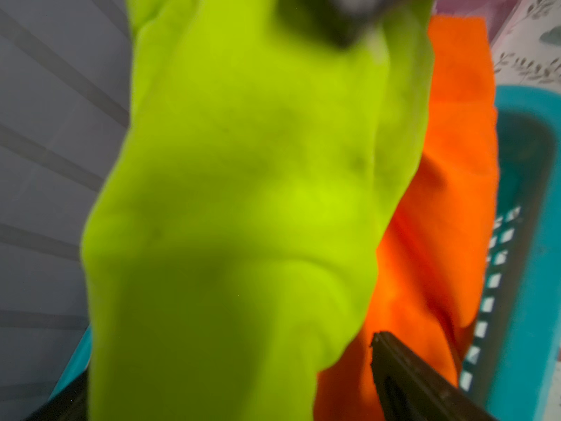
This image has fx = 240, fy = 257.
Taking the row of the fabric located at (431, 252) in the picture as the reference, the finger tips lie below it.
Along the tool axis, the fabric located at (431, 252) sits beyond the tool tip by 0.5 inches.
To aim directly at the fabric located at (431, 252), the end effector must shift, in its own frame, up.
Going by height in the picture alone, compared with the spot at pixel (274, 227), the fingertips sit lower.
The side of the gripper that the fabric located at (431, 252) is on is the right.
